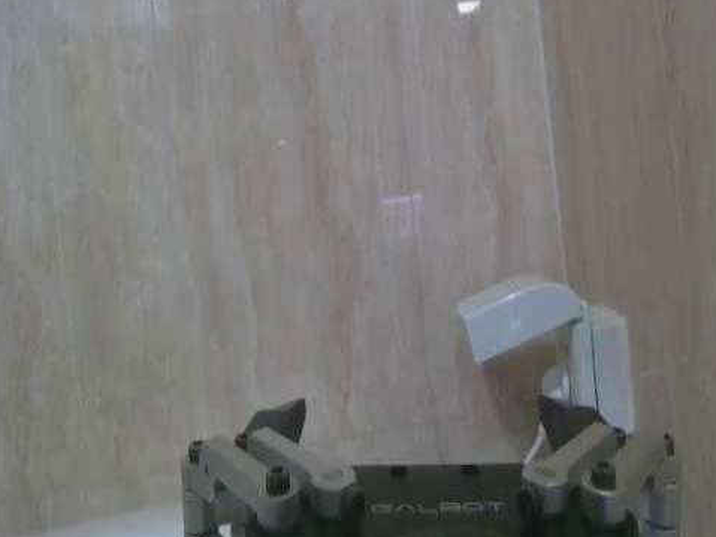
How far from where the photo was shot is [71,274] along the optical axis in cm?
61.8

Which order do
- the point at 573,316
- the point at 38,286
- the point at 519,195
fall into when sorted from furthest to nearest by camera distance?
the point at 38,286
the point at 519,195
the point at 573,316

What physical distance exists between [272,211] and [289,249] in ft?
0.13

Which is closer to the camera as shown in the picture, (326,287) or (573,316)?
(573,316)

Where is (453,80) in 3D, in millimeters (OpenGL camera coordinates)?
(117, 173, -581)

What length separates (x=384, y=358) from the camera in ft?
1.88

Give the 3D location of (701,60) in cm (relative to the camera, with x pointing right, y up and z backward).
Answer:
(26.0, 11.8, -34.0)

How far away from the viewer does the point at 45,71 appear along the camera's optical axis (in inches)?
25.00

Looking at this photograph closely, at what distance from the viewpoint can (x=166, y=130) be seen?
616mm

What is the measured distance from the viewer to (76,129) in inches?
24.69

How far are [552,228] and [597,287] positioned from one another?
2.89 inches

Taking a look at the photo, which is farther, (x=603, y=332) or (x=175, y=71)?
(x=175, y=71)

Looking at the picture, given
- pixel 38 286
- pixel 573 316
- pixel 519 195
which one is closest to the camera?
pixel 573 316

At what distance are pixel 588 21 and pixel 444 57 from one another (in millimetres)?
169

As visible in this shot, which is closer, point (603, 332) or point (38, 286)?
point (603, 332)

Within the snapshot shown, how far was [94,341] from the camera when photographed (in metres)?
0.61

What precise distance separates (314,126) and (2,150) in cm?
38.5

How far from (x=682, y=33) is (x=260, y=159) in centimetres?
44.8

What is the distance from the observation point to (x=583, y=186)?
0.56 meters

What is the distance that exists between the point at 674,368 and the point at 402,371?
0.28 metres

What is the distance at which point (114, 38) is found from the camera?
0.63 metres

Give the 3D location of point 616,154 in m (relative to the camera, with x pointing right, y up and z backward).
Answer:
(0.276, 0.092, -0.493)

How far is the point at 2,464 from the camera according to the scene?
0.61 meters
